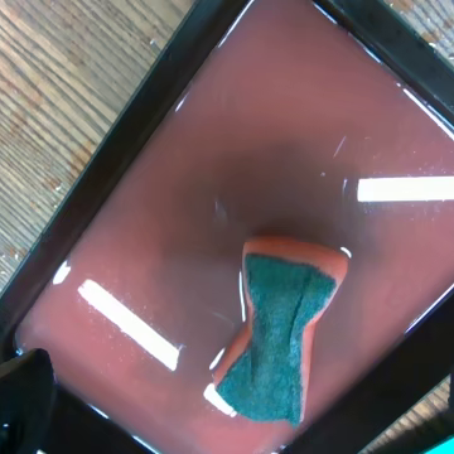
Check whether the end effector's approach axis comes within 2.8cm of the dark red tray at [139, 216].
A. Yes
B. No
B
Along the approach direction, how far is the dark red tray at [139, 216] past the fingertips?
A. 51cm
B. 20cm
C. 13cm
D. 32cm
C
